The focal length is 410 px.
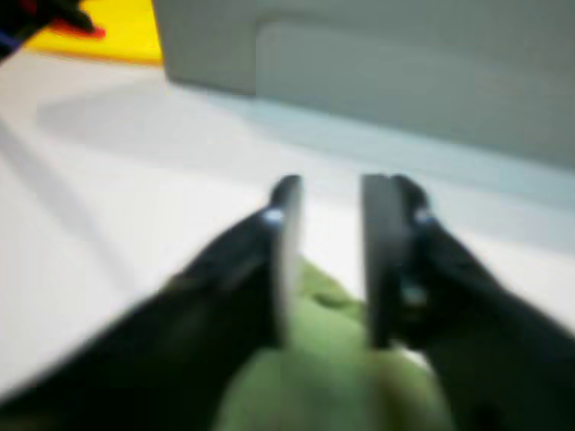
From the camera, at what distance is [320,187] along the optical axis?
15.61 inches

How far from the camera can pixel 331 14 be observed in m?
0.38

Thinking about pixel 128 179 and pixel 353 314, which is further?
pixel 128 179

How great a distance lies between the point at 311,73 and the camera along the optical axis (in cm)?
42.6

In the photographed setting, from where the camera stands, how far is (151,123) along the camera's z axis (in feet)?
1.47

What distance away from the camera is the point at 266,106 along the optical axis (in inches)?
18.64

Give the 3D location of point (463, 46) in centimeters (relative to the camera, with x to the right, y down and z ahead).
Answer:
(16.1, -15.5, 36.4)

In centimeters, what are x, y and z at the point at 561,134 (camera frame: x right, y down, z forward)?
(28.5, -8.5, 40.1)

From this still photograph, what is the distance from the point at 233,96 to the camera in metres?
0.47

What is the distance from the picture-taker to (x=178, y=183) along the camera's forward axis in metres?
0.39

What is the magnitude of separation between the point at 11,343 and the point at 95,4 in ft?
1.49

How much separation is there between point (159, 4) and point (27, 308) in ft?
0.96

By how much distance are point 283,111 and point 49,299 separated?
0.945 ft

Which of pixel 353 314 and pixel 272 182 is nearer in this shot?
pixel 353 314

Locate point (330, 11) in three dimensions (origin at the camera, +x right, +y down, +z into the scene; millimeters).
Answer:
(40, -183, 375)

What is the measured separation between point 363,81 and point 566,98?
0.20 metres

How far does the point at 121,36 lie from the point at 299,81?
236mm

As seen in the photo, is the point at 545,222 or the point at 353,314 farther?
the point at 545,222

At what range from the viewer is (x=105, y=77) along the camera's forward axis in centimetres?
49.6

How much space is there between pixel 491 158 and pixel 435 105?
3.65 inches

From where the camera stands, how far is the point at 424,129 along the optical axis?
44.2 cm
